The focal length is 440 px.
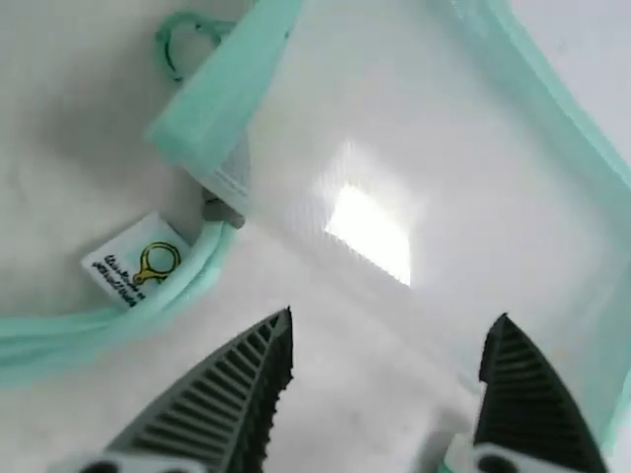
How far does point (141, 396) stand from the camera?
0.497 feet

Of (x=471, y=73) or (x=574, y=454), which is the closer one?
(x=574, y=454)

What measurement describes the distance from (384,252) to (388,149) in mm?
41

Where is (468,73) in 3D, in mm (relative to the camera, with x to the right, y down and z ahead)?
(63, -69, 186)

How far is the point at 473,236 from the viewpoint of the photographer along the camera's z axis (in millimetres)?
198

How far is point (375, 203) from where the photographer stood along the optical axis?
0.18 m

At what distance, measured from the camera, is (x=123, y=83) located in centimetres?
13.9

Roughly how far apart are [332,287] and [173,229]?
6.4 centimetres

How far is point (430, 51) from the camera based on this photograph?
17.7cm

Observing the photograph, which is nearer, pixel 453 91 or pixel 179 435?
pixel 179 435

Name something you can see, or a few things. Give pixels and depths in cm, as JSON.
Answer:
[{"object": "small label tag", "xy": [136, 264], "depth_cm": 14.6}, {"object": "pouch", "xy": [414, 148], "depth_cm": 18.1}]

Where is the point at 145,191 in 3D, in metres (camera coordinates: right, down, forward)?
(-0.056, -0.015, 0.145)

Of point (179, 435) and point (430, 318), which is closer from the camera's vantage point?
point (179, 435)

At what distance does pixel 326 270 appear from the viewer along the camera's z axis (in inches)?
6.77

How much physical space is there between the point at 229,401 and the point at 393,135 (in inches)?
4.84

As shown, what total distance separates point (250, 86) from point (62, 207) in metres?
0.07

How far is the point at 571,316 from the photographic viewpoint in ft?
0.75

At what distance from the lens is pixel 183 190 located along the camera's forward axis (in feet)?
0.49
